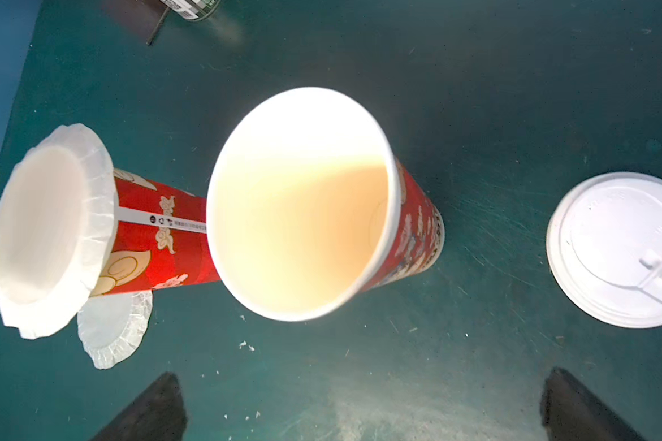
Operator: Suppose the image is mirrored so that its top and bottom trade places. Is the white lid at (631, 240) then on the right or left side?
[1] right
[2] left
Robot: [1]
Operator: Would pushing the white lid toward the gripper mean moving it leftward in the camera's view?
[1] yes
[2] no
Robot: [1]
